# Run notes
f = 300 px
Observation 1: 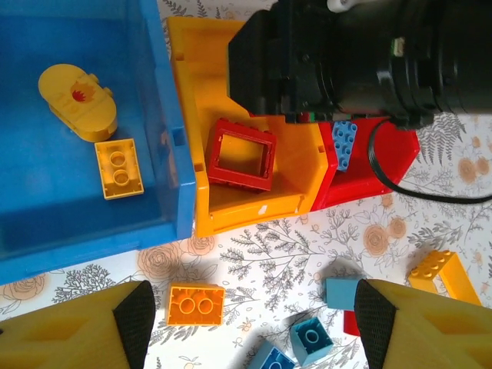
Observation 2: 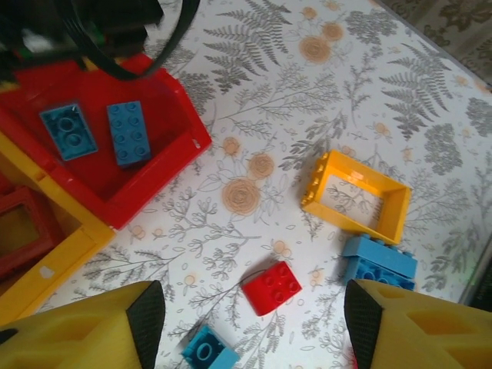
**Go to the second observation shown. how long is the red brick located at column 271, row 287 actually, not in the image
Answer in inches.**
Around 2.0 in, longest side.

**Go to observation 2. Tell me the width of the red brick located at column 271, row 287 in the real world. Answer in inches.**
I'd estimate 1.3 in.

